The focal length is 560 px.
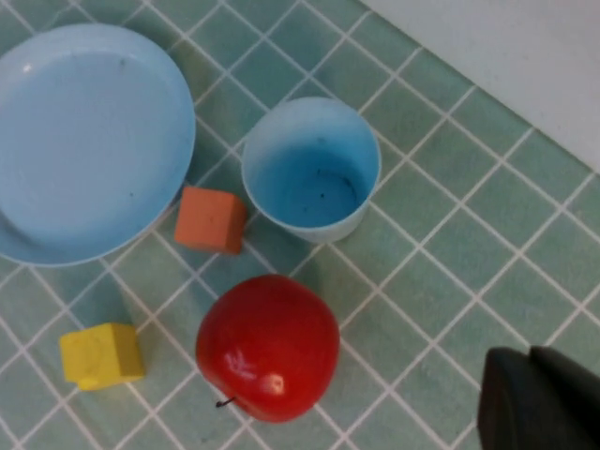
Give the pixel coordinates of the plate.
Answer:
(84, 142)

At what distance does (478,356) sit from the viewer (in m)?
0.372

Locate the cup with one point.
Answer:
[311, 168]
